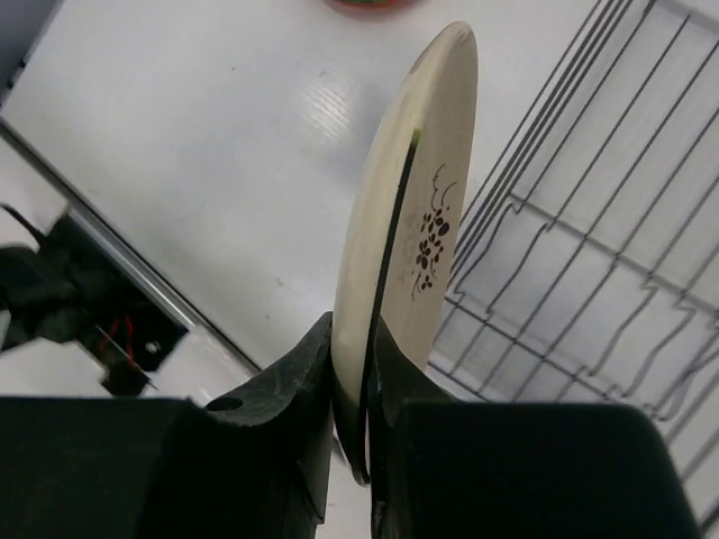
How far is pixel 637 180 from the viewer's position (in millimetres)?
391

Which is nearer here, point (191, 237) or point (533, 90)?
point (533, 90)

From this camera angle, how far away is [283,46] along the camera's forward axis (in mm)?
442

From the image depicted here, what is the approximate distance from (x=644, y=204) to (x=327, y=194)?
0.294 metres

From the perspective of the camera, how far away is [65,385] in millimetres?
509

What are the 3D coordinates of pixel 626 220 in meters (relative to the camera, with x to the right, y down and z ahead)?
(0.232, -0.041, 0.395)

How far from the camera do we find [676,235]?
1.272ft

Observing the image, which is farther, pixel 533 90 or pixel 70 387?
pixel 70 387

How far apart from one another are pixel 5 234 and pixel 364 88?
0.449m

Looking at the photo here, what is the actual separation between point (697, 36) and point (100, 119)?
59.1 cm

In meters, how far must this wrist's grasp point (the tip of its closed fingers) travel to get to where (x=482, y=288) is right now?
0.296

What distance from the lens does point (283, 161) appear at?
0.450m

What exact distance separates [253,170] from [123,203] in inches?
6.28

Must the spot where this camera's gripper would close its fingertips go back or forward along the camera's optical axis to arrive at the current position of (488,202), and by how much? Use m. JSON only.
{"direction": "forward", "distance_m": 0.267}

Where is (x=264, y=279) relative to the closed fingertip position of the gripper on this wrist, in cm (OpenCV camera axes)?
(-10.4, -0.6, 31.4)

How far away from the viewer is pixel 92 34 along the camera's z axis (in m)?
0.480

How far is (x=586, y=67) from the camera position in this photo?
39.1cm

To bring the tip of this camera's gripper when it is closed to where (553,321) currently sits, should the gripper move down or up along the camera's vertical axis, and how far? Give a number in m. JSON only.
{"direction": "down", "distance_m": 0.033}

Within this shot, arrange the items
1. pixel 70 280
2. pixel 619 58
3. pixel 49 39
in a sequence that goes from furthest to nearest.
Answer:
pixel 49 39 → pixel 70 280 → pixel 619 58

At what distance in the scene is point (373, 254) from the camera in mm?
98

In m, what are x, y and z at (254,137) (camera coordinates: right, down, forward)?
(-0.119, -0.133, 0.454)

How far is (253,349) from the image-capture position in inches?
18.53

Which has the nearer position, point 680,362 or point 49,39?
point 680,362

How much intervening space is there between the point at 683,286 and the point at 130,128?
576 millimetres

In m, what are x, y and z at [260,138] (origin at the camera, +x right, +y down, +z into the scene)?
(-0.113, -0.132, 0.453)

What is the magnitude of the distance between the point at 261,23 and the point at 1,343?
376 millimetres

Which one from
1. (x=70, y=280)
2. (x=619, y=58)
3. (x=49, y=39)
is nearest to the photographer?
(x=619, y=58)
